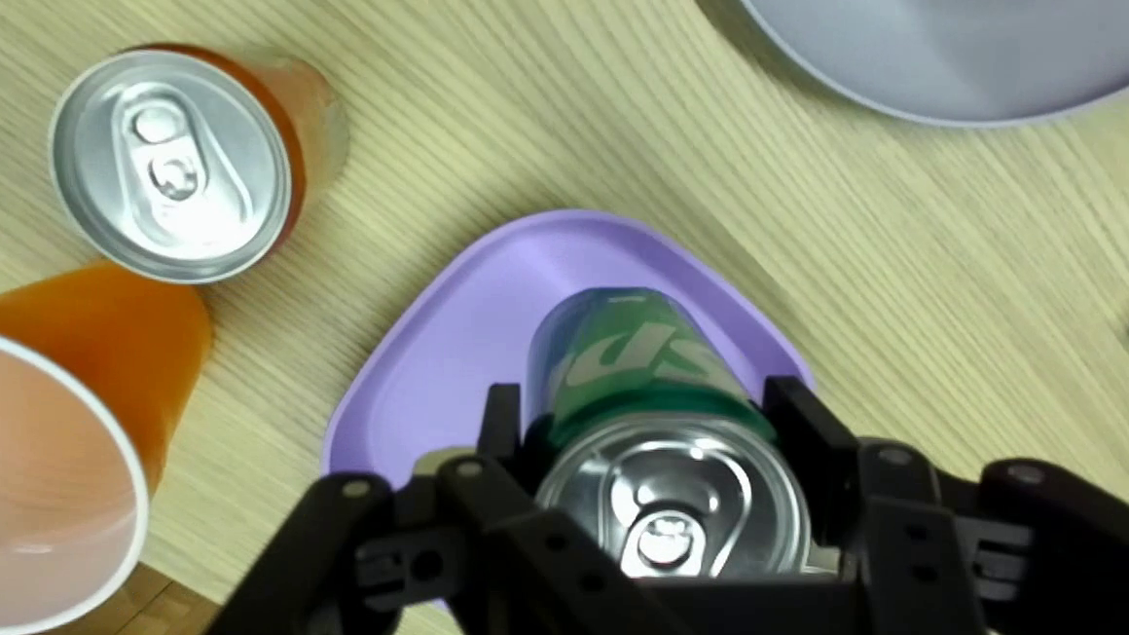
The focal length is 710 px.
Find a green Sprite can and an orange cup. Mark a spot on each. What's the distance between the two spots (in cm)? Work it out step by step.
Green Sprite can: pixel (673, 480), depth ≈ 13.6 cm
Orange cup: pixel (27, 500), depth ≈ 22.7 cm
Difference across the image ≈ 18.6 cm
Depth difference = 22.7 - 13.6 = 9.1 cm
Total distance = sqrt(difference across the image^2 + depth difference^2) = sqrt(18.6^2 + 9.1^2) = 20.7 cm
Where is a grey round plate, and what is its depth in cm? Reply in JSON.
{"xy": [945, 61], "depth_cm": 26.9}
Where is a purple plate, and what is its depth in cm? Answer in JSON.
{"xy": [452, 349], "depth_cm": 29.9}
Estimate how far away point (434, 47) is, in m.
0.260
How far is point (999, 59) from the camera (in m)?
0.270
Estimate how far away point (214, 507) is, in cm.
32.6
